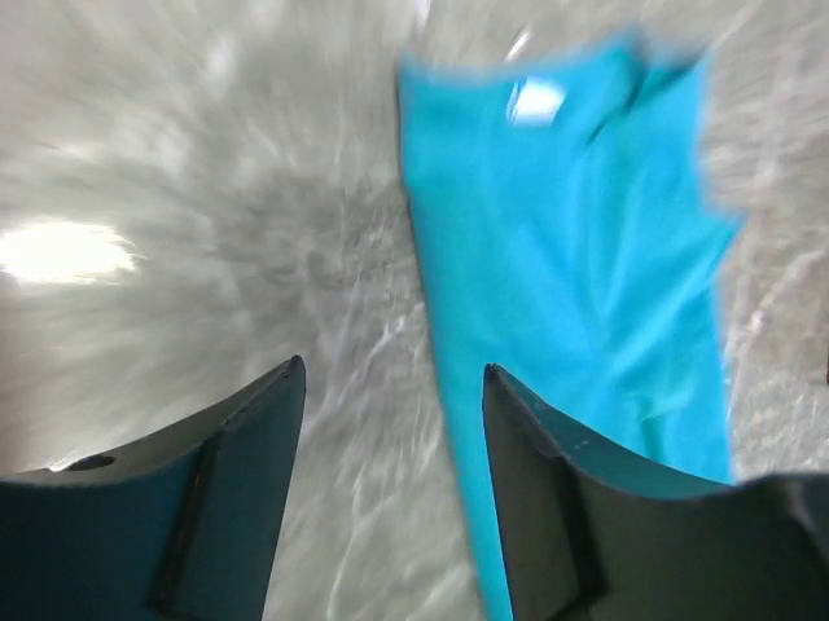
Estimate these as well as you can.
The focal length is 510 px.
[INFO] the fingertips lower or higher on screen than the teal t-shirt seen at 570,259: Lower.
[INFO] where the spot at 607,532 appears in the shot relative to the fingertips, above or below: Below.
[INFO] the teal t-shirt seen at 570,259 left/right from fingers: Right 10 cm.
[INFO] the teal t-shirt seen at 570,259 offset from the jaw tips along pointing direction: 14 cm.
